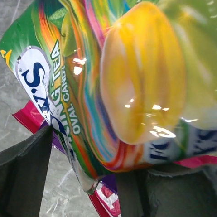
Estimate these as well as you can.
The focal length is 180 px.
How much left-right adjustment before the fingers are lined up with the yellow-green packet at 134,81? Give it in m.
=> right 0.019
